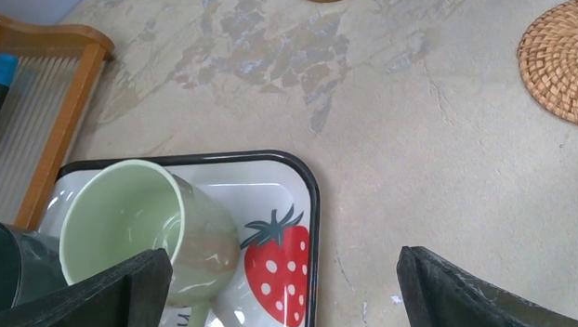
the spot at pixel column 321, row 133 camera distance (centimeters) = 32
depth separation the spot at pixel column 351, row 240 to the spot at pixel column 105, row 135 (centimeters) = 11
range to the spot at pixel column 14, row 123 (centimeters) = 41
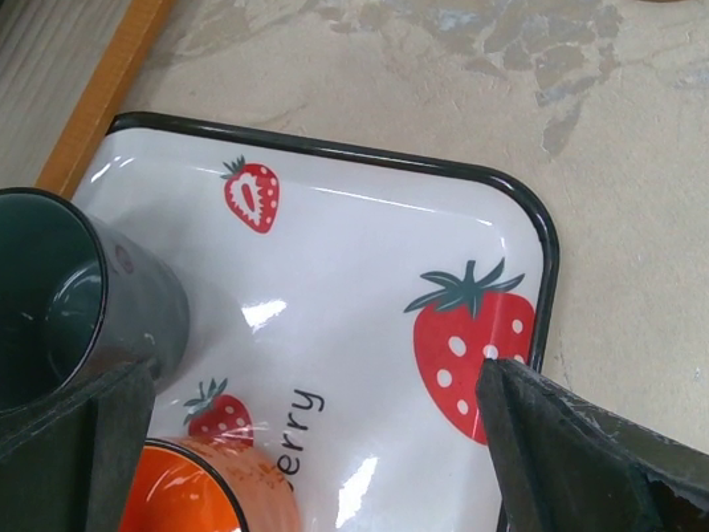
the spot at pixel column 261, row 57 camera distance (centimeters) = 33
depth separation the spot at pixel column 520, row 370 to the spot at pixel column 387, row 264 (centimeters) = 16
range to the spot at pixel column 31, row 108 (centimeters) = 33
